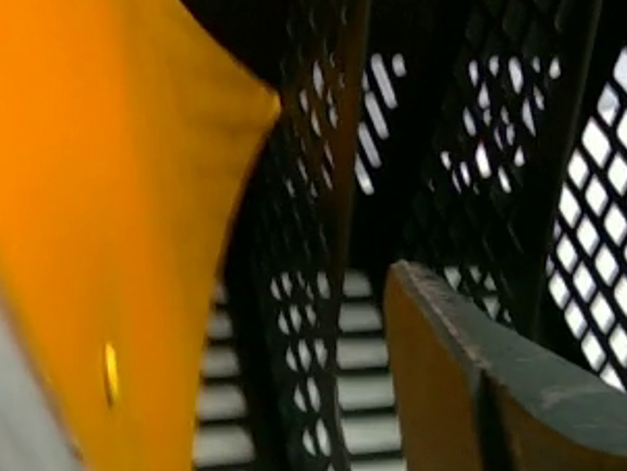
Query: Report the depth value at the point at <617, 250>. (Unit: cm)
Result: 39.1
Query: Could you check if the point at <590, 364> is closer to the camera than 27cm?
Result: Nope
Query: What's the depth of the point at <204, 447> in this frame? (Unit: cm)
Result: 37.2
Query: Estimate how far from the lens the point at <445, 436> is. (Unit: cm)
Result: 10.6
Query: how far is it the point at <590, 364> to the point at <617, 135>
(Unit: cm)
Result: 11.5
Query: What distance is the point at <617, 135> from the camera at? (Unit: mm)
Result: 387
